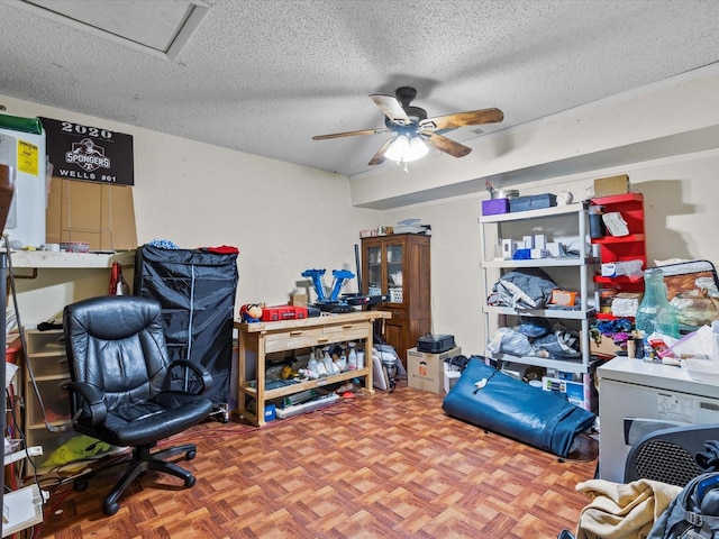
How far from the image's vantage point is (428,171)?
12.5ft

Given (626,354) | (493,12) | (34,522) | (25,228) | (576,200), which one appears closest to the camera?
(34,522)

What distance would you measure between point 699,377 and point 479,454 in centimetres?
140

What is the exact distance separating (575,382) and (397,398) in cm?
154

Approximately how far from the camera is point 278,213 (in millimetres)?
3943

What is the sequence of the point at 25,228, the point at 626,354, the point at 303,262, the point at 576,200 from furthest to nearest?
the point at 303,262, the point at 576,200, the point at 626,354, the point at 25,228

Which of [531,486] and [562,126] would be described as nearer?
[531,486]

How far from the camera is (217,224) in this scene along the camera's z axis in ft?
11.5

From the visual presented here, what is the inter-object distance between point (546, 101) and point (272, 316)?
2.68 meters

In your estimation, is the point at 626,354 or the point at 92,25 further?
the point at 626,354

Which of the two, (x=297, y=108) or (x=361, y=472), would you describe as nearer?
(x=361, y=472)

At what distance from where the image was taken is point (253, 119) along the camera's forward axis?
292cm

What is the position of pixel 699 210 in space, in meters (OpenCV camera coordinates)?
(2.52, -0.44, 2.68)

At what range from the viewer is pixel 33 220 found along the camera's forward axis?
7.26 feet

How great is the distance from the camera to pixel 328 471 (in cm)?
223

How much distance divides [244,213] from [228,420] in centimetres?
195

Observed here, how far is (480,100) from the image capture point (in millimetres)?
2645

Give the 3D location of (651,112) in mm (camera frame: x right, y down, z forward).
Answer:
(1979, -1064, 2449)

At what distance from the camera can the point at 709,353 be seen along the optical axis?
165 centimetres

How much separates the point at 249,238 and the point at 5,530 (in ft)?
9.15

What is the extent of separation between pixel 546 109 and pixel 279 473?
3.21 meters

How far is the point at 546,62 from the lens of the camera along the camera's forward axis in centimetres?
217

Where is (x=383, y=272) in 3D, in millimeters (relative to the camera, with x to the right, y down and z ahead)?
(293, 34, 4375)
